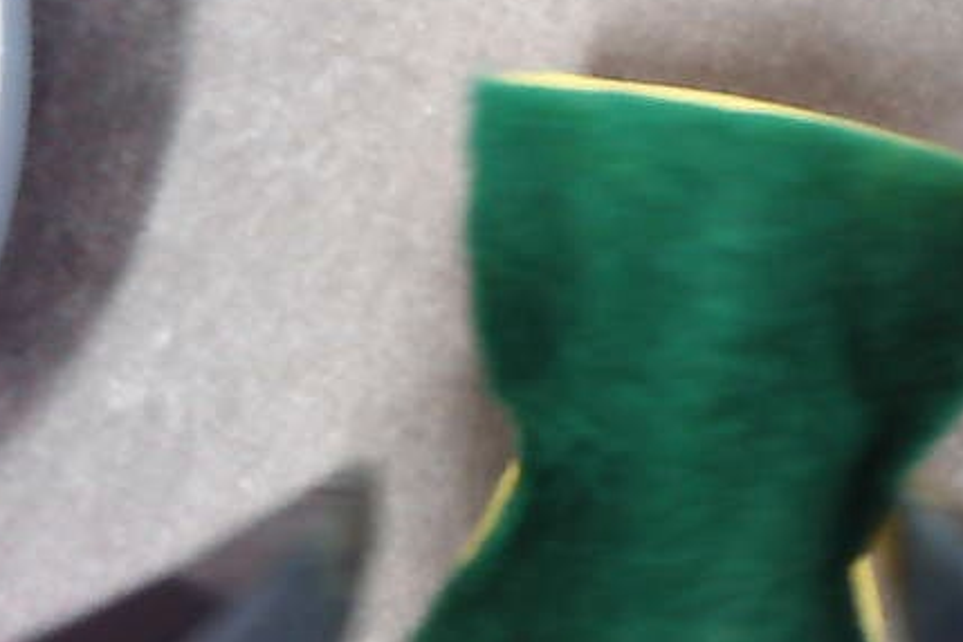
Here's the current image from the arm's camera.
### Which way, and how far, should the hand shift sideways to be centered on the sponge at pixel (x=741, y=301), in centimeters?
1.4 cm right.

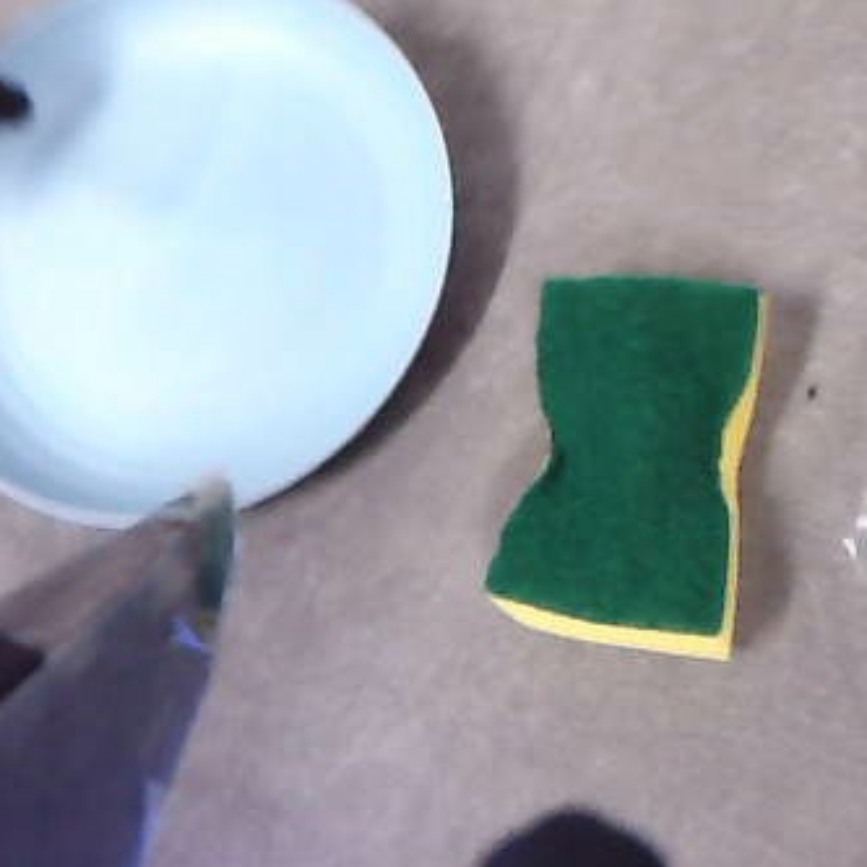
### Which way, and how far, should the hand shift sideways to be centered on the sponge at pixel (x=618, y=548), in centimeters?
1.8 cm right.

